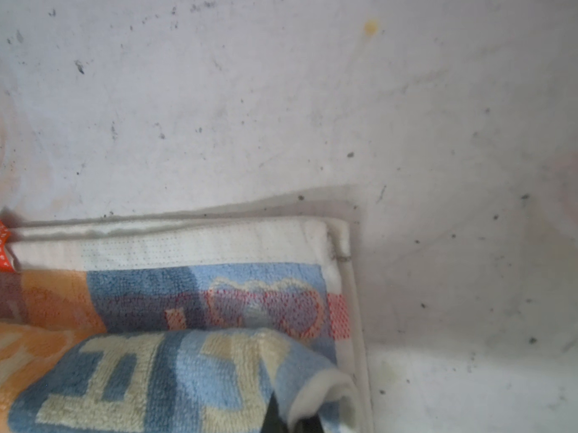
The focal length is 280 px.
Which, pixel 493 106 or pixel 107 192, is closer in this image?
pixel 493 106

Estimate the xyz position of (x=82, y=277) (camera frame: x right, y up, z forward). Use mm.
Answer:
(-107, -30, 146)

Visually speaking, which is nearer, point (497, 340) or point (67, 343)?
point (497, 340)

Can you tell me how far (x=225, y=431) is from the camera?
0.094 metres

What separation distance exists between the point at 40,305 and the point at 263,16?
0.183 metres

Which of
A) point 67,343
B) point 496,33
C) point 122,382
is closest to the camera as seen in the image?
point 496,33

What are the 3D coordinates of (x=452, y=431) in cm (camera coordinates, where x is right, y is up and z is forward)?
(6.3, -7.8, 10.1)

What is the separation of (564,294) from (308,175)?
0.293 feet

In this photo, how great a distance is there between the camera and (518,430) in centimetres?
9.4

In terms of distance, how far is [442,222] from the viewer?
0.094 metres

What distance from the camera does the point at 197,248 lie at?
12.1 cm

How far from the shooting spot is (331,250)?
10.3 centimetres

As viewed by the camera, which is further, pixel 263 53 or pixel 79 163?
pixel 79 163

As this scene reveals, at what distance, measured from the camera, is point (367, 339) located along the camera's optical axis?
10.7 centimetres

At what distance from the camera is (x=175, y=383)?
101 millimetres

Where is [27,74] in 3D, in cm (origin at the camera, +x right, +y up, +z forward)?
(-12.7, 6.4, 14.5)

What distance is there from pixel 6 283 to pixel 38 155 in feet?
0.254

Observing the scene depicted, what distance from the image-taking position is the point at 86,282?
0.478 feet

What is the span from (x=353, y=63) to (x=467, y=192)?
5.4 cm

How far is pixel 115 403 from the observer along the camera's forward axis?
0.330 feet

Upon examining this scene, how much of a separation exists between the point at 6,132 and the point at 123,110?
0.270 feet

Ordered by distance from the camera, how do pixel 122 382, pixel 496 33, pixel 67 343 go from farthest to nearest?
1. pixel 67 343
2. pixel 122 382
3. pixel 496 33

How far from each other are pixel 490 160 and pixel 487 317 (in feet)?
0.161
